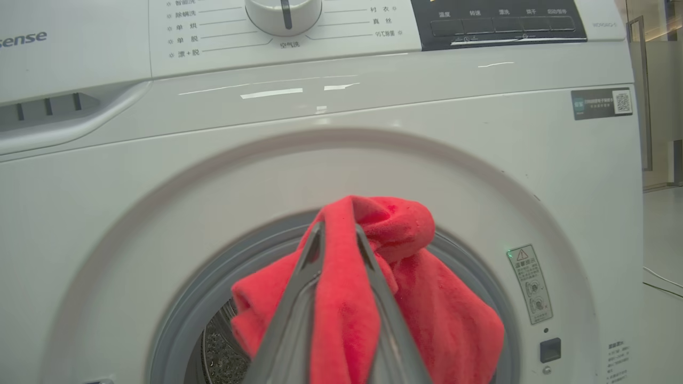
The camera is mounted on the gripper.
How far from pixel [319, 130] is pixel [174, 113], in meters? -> approx. 0.109 m
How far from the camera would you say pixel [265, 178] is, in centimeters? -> approx. 20.5 cm
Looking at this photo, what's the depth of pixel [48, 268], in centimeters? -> approx. 17.9 cm
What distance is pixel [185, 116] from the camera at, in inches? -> approx. 7.7 in
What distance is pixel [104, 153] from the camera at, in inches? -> approx. 7.4 in
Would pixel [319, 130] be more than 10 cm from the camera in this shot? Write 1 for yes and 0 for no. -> 1
